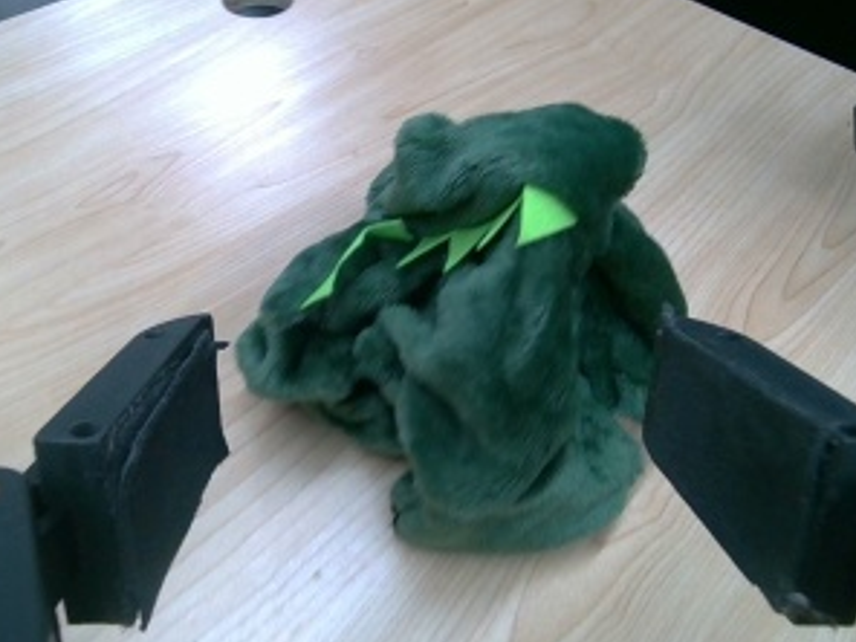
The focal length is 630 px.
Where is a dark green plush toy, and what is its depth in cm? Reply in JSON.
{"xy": [455, 328], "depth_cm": 17.0}
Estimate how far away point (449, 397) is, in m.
0.18
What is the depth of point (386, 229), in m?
0.20
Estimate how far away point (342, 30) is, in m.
0.42
